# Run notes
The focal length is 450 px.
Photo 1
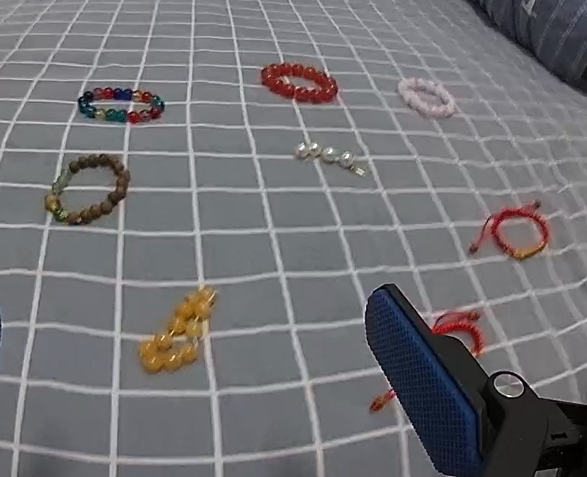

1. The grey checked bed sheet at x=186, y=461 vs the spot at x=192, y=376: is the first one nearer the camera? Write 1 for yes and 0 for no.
1
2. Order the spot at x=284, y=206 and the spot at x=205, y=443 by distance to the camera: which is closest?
The spot at x=205, y=443.
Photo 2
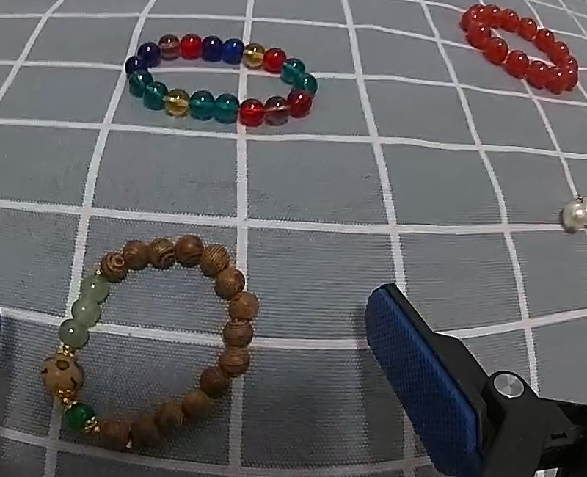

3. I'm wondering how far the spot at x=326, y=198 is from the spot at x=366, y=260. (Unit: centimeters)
2.5 centimeters.
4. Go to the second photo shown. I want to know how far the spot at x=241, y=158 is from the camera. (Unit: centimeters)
15.3 centimeters.
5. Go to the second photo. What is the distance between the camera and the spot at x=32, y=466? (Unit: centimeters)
9.8 centimeters.
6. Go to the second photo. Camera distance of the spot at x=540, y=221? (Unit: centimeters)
16.5 centimeters.
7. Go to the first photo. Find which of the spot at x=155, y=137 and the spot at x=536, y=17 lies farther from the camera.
The spot at x=536, y=17.
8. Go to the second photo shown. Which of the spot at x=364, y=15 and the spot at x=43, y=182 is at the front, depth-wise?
The spot at x=43, y=182.
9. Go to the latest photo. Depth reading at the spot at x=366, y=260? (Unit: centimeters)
14.3 centimeters.
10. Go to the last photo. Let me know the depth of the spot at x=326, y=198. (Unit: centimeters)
15.1 centimeters.
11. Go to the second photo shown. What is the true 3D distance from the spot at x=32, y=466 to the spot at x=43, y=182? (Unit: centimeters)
9.3 centimeters.
